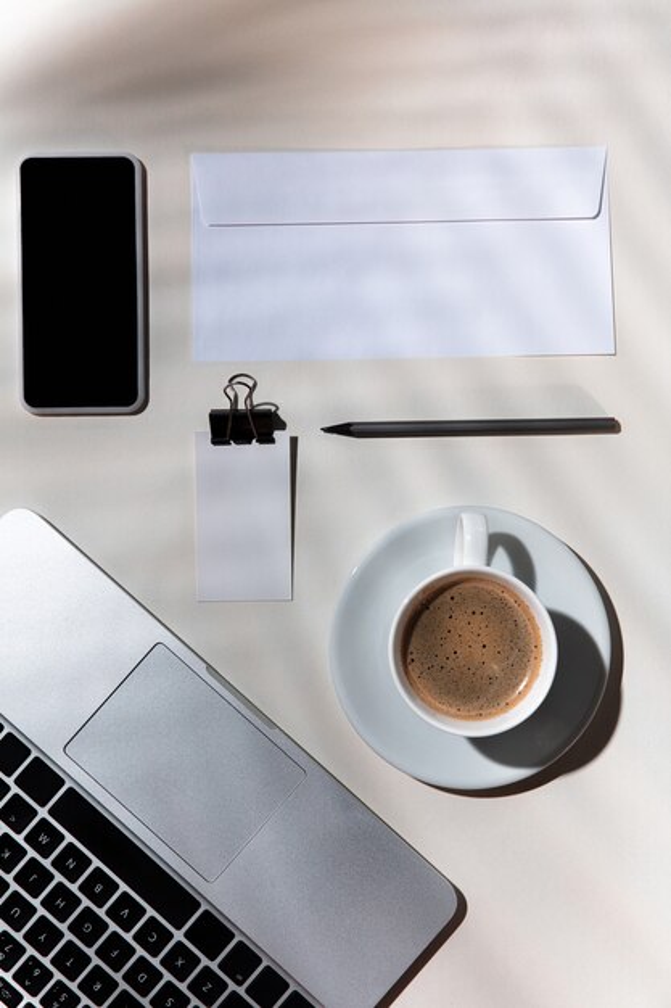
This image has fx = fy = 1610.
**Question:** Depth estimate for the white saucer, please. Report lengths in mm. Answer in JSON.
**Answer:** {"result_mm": 855}

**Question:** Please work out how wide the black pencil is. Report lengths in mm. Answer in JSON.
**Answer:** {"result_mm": 7}

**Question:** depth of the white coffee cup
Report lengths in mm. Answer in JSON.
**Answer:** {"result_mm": 825}

